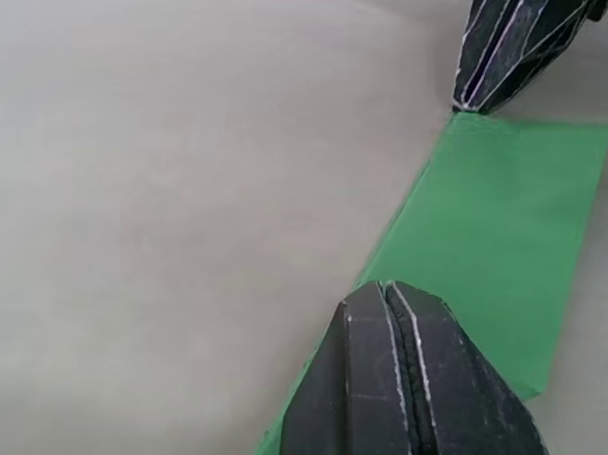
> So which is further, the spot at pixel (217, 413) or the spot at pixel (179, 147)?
Probably the spot at pixel (179, 147).
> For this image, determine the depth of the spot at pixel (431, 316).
Depth: 7.3 cm.
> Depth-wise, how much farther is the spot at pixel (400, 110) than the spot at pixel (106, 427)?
6.0 cm.
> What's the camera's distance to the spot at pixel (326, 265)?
11.2 cm, roughly.
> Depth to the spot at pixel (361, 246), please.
The spot at pixel (361, 246) sits about 11.6 cm away.
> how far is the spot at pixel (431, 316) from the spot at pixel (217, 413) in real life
Around 4.0 cm.
